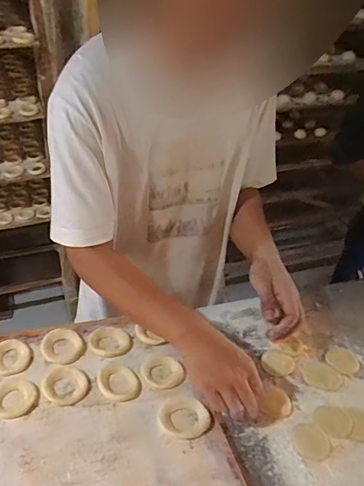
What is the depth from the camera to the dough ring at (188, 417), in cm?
61.3
